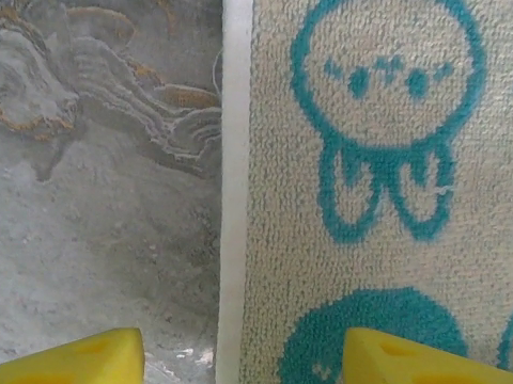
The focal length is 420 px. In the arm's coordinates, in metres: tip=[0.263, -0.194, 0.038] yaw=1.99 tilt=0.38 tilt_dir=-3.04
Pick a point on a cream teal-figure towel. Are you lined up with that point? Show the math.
Cream teal-figure towel: at (399, 88)
Where the gripper would land: (233, 317)
Offset right in the image ≈ 0.043 m
Offset up in the image ≈ 0.061 m
Image right, in the arm's axes = (cos(yaw), sin(yaw)) = (cos(1.99), sin(1.99)) = (-0.407, 0.913)
Image up, in the arm's axes = (-sin(yaw), cos(yaw)) = (-0.913, -0.407)
Move = offset right × image right + offset up × image up = 0.043 × (-0.407, 0.913) + 0.061 × (-0.913, -0.407) = (-0.073, 0.014) m
New position = tip + move = (0.263, -0.194) + (-0.073, 0.014) = (0.190, -0.180) m
Length of the move = √((-0.073)² + 0.014²) = 0.074 m
Lined up (within 0.02 m)? 0.074 ≥ 0.02, so no
